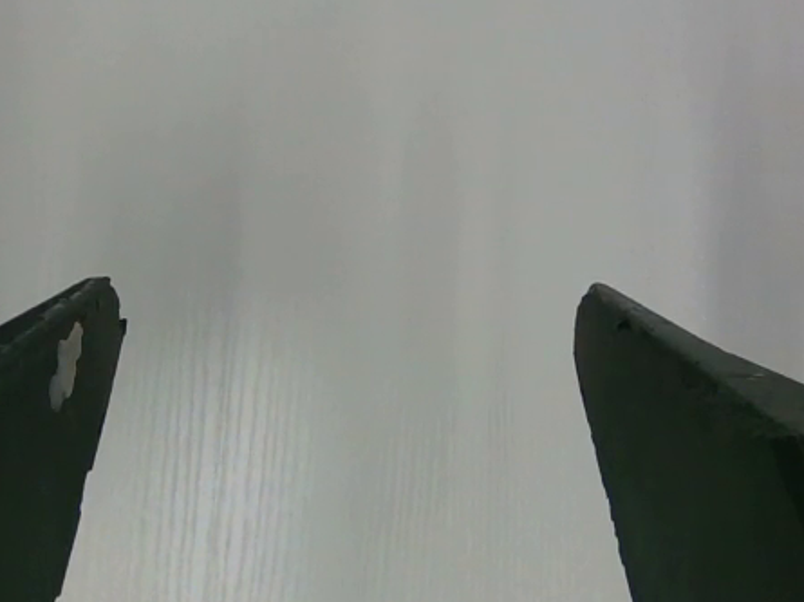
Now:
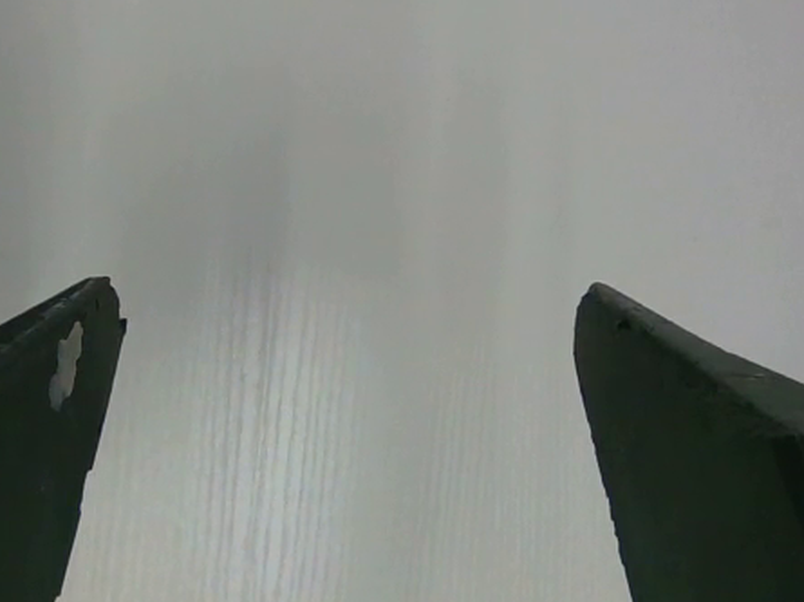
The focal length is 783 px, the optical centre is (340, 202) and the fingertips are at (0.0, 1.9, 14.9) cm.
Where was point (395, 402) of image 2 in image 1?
[351, 402]
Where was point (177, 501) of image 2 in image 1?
[142, 494]
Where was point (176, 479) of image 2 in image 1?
[140, 472]
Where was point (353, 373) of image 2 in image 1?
[310, 373]
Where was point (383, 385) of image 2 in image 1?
[340, 386]
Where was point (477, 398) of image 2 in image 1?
[429, 400]
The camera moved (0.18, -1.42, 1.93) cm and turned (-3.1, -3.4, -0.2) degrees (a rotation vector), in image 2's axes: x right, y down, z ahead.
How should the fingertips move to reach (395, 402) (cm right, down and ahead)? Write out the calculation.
In image 1: (351, 402)
Lens distortion: small
With the camera's turn undone = (351, 402) rotated by (3.1, 3.4, 0.2) degrees = (397, 358)
Parallax in y = 358 - 402 = -44 px
Pixels from centre = 358 - 202 = 156 px
Depth = (focal length · move down - pixels from centre · move ahead) / parallax = (783 · (-1.42) - 156 · 1.93) / (-44) = (-1111.86 - 301.08) / (-44) = -1412.94 / (-44) = 32.1 cm
Right of the camera = (x - centre x) · depth / focal length = (395 - 340) · 32.1 / 783 = 2.3 cm
Down from the camera = (y - centre y) · depth / focal length = (402 - 202) · 32.1 / 783 = 8.2 cm
From the fingertips = (right, down, depth) - fingertips = (2.3, 8.2, 32.1) - (0.0, 1.9, 14.9) = (2.3, 6.3, 17.2) cm
Between the fingers? no
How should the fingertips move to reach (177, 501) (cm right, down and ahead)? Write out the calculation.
In image 1: (142, 494)
Lens distortion: small
With the camera's turn undone = (142, 494) rotated by (3.1, 3.4, 0.2) degrees = (193, 443)
Parallax in y = 443 - 501 = -58 px
Pixels from centre = 443 - 202 = 241 px
Depth = (focal length · move down - pixels from centre · move ahead) / parallax = (783 · (-1.42) - 241 · 1.93) / (-58) = (-1111.86 - 465.13) / (-58) = -1576.99 / (-58) = 27.2 cm
Right of the camera = (x - centre x) · depth / focal length = (177 - 340) · 27.2 / 783 = -5.7 cm
Down from the camera = (y - centre y) · depth / focal length = (501 - 202) · 27.2 / 783 = 10.4 cm
From the fingertips = (right, down, depth) - fingertips = (-5.7, 10.4, 27.2) - (0.0, 1.9, 14.9) = (-5.7, 8.5, 12.3) cm
Between the fingers? no
